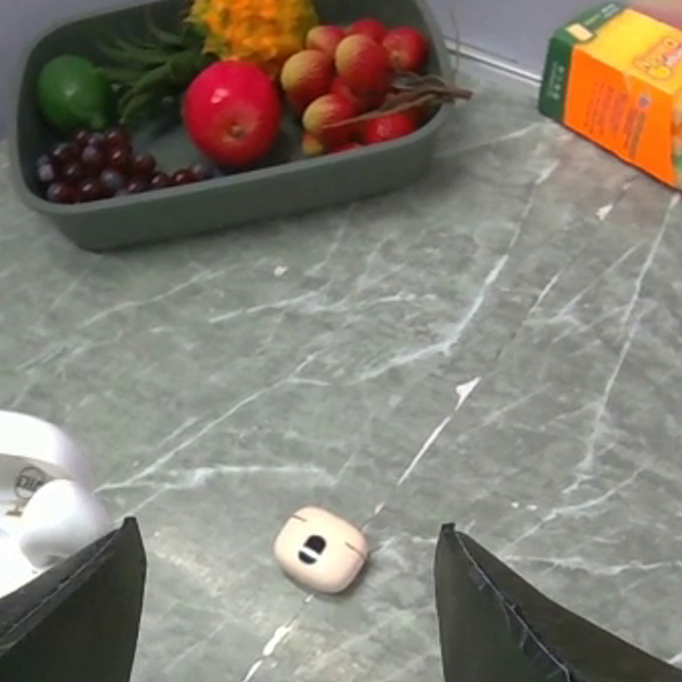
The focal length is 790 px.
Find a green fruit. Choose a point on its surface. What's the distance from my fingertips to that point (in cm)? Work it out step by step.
Where the fingertips would meet: pixel (285, 549), depth ≈ 14.9 cm
Green fruit: pixel (73, 91), depth ≈ 66.1 cm
Forward = object depth − fingertip depth = 66.1 − 14.9 = 51.2 cm
Right of the fingertips ≈ -19.7 cm
Down from the fingertips ≈ -32.2 cm
Distance = √(forward² + right² + down²) = √(51.2² + (-19.7)² + (-32.2)²) = 63.6 cm
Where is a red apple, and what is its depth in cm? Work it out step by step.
Position in the image: (233, 111)
Edges: (183, 115), (281, 115)
Span in the image = 281 − 183 = 98 px
Physical span ≈ 7.8 cm
Distance from the camera = focal length × physical span / span in the image = 790 × 7.8 / 98 = 62.9 cm
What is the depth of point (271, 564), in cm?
49.5
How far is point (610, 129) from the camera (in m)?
0.614
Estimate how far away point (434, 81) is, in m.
0.604
